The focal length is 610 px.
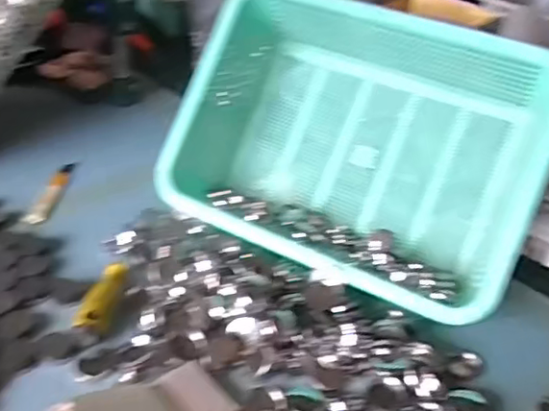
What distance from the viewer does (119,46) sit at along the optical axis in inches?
39.24

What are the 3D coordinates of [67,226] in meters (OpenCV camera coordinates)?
(-0.258, 0.026, 0.751)

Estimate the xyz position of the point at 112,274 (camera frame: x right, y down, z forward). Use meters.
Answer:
(-0.176, 0.075, 0.660)

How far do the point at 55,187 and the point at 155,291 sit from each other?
24.4 centimetres

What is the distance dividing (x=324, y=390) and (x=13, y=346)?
297 mm

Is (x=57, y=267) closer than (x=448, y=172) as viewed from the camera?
Yes

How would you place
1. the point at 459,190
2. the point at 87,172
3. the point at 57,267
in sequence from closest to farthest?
the point at 57,267, the point at 459,190, the point at 87,172

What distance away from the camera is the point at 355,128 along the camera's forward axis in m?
0.788

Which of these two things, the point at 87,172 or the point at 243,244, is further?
the point at 87,172

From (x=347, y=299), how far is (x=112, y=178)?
0.393m

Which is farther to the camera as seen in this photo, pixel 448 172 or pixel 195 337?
pixel 448 172

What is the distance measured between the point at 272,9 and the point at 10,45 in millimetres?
340

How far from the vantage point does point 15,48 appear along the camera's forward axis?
0.769 meters

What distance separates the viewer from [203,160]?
2.721ft

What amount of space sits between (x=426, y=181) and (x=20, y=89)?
649mm

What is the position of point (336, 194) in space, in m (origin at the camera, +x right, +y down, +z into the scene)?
(0.080, -0.014, 0.780)

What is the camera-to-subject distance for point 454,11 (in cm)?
142.3

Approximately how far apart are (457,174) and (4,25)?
589 millimetres

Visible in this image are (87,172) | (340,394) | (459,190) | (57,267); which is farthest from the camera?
(87,172)

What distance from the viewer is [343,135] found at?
0.792 m

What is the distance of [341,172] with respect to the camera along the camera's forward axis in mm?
784

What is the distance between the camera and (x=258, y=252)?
699mm

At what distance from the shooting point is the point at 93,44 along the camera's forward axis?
106.2 centimetres
